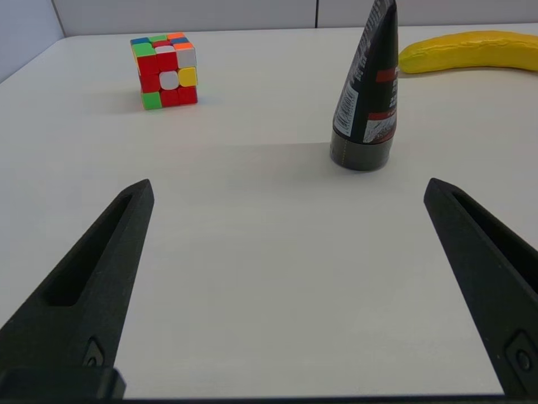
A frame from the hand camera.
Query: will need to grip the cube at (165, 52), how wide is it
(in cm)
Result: I'd estimate 5.6 cm.
